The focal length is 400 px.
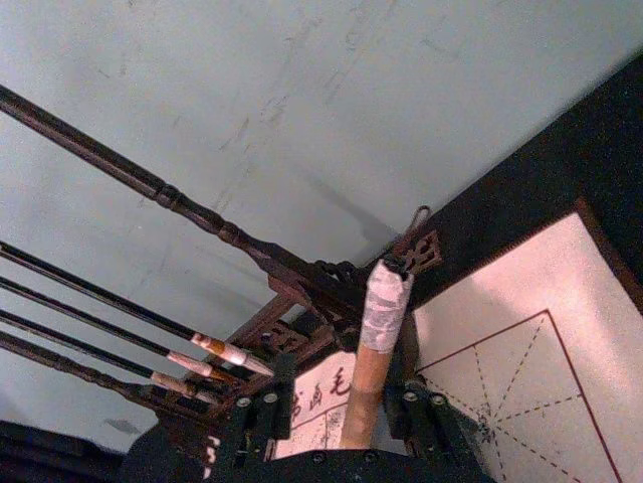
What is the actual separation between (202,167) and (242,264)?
0.424ft

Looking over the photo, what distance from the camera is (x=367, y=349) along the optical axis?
0.154 metres

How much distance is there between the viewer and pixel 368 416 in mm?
151

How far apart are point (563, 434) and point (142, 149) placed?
14.25 inches

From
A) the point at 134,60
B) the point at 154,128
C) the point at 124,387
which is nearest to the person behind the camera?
the point at 134,60

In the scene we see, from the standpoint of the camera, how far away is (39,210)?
409mm

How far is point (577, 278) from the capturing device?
21.7cm

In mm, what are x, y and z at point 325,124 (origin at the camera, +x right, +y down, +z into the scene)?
(5, -95, 321)

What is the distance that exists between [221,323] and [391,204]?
0.954ft

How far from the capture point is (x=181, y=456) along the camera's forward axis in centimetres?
58.7

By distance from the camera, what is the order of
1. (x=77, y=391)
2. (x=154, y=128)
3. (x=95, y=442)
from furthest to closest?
(x=95, y=442)
(x=77, y=391)
(x=154, y=128)

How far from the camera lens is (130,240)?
0.432 meters

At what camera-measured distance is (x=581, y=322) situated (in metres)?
0.205

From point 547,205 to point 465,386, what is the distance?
0.132m

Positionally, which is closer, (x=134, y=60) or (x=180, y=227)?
(x=134, y=60)

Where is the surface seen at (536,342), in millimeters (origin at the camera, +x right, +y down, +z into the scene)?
(121, 56, 220)

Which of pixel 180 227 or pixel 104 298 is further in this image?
pixel 180 227

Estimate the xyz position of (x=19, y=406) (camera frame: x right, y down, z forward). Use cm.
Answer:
(-59.5, 32.6, 77.9)

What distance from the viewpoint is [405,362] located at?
27.4cm

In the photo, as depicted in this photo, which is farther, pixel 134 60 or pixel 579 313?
pixel 134 60

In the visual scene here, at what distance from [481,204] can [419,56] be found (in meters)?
0.125

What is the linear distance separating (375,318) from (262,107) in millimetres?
229

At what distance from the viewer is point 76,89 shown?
31.2cm
